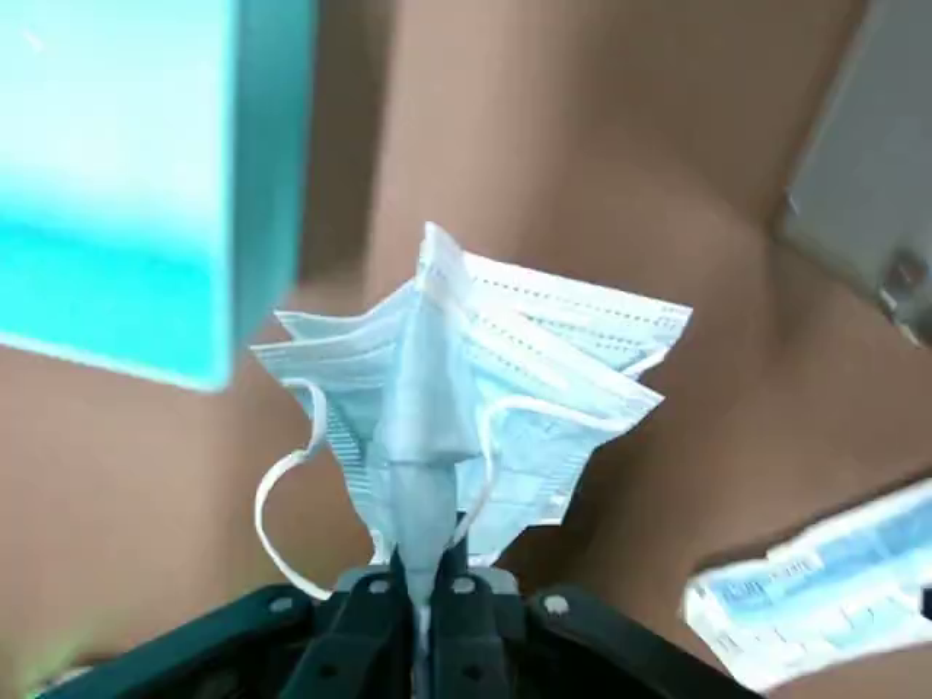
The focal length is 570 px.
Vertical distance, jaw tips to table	196 mm
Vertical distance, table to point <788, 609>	16 mm
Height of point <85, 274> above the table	40 mm
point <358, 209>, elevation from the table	0 mm
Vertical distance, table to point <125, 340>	93 mm
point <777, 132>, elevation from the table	0 mm
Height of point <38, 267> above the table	44 mm
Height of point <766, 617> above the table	16 mm
